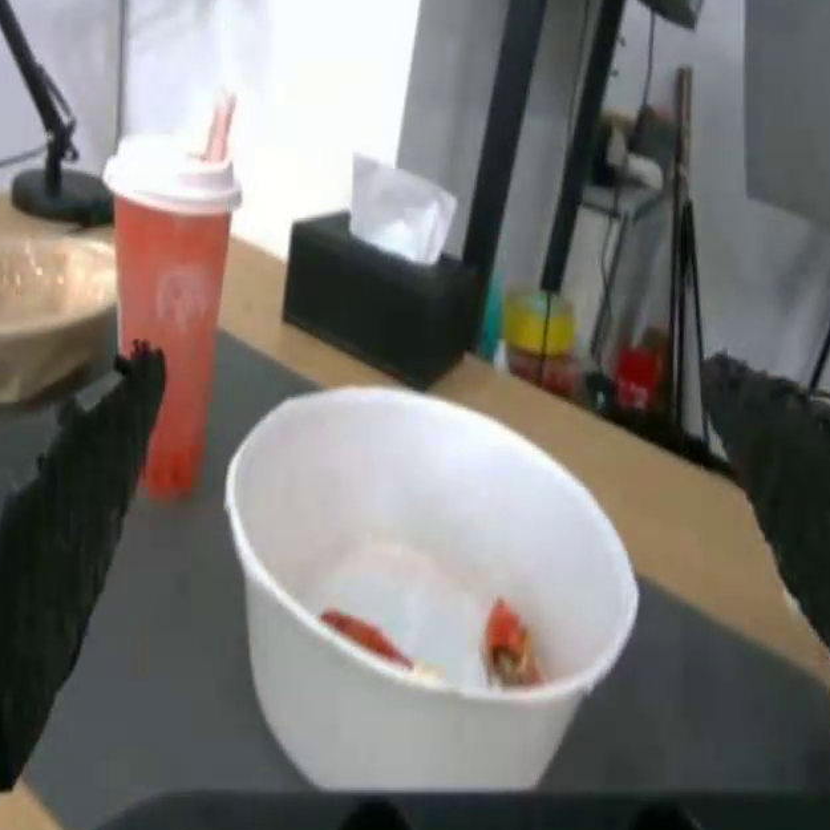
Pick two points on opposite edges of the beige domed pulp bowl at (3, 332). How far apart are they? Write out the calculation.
Physical size: about 14.6 cm
Edges: (1, 239), (5, 403)
Apparent size = sqrt((5 - 1)^2 + (403 - 239)^2) = 164 px
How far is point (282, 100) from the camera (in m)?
0.948
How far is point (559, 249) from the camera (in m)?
1.457
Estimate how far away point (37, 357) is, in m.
0.518
